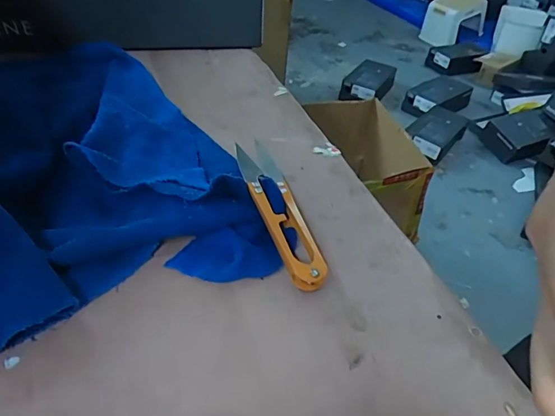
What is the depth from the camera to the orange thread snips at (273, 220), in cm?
24.2
